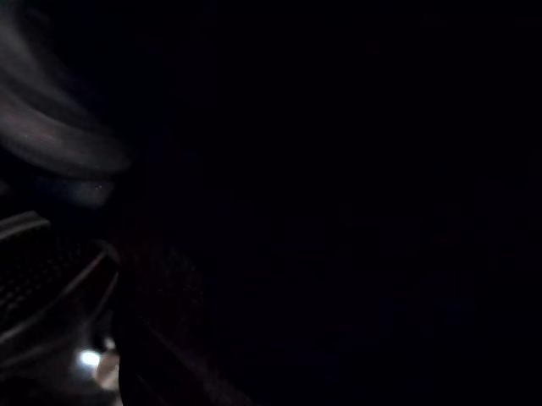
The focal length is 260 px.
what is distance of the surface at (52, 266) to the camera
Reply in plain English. In camera coordinates, the surface at (52, 266) has a depth of 0.055 m.
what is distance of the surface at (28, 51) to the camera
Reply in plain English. In camera coordinates, the surface at (28, 51) has a depth of 0.039 m.
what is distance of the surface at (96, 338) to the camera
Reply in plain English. In camera coordinates, the surface at (96, 338) has a depth of 0.061 m.
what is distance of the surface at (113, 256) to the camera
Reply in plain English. In camera coordinates, the surface at (113, 256) has a depth of 0.061 m.
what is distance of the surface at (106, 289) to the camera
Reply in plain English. In camera coordinates, the surface at (106, 289) has a depth of 0.060 m.
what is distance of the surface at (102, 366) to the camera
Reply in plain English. In camera coordinates, the surface at (102, 366) has a depth of 0.060 m.
